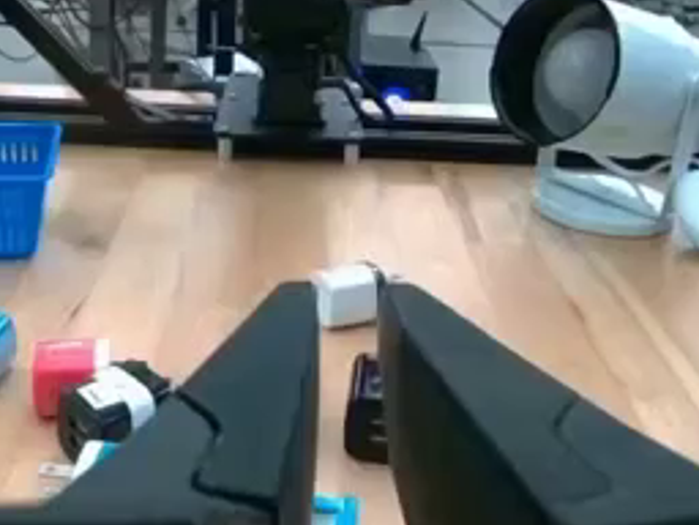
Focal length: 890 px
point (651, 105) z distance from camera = 596mm.
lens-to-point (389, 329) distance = 99mm.
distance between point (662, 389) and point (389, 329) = 408mm.
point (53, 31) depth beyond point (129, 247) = 126mm.
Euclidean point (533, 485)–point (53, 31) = 715mm.
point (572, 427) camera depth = 72mm.
